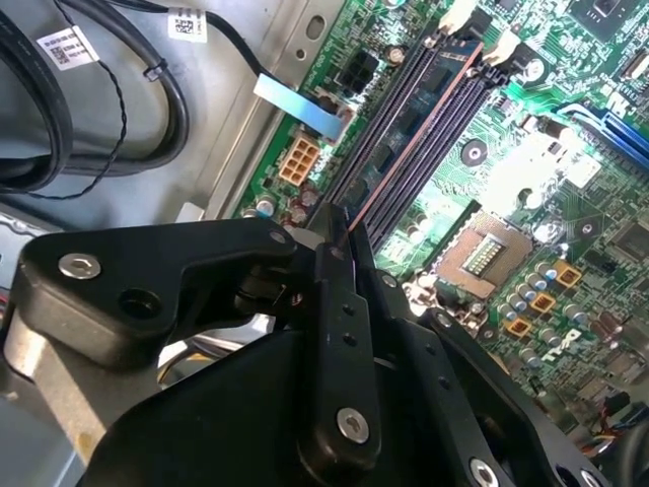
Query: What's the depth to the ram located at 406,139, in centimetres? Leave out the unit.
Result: 14.8
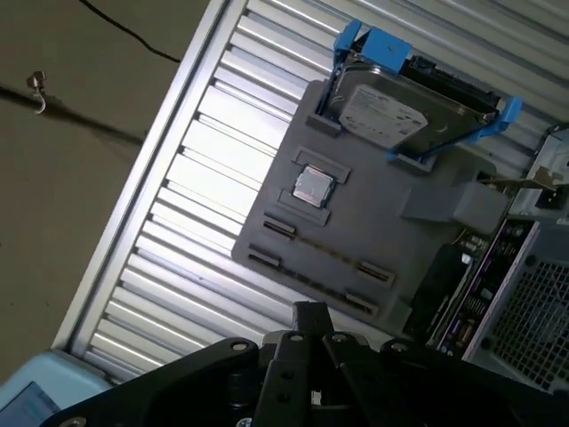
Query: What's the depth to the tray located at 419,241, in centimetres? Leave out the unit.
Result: 36.6
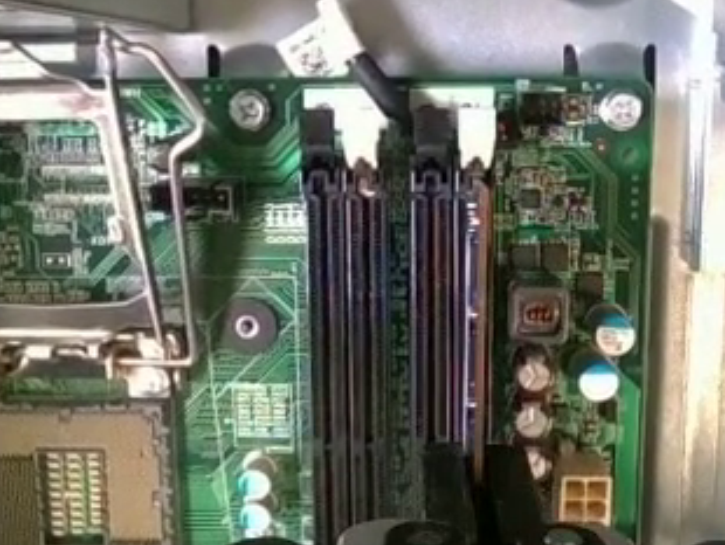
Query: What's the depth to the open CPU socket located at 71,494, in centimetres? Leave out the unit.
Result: 19.8
